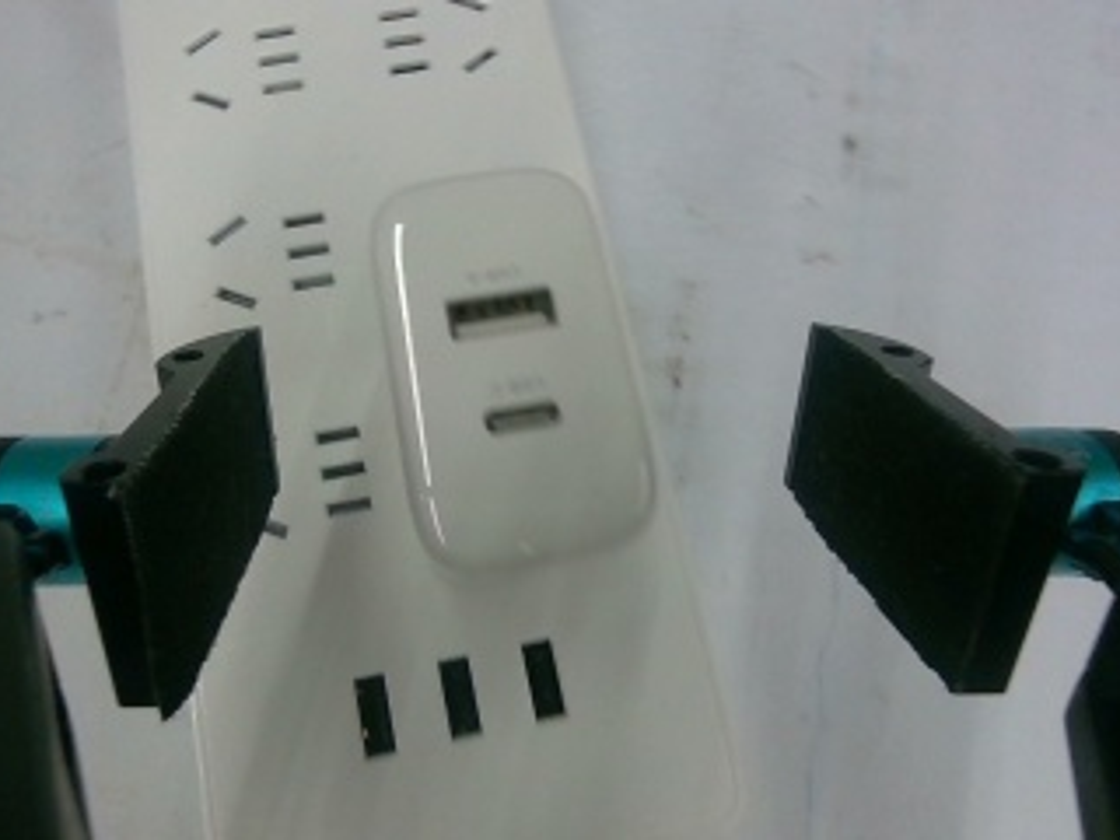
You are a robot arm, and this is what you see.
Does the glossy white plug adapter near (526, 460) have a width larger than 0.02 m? Yes.
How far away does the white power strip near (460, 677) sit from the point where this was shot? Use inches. Its depth is about 4.9 in.
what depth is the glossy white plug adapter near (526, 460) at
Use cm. About 13.3 cm from the camera.
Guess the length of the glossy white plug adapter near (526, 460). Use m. It comes to about 0.072 m.
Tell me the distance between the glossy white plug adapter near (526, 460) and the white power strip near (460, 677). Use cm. Approximately 3.8 cm.
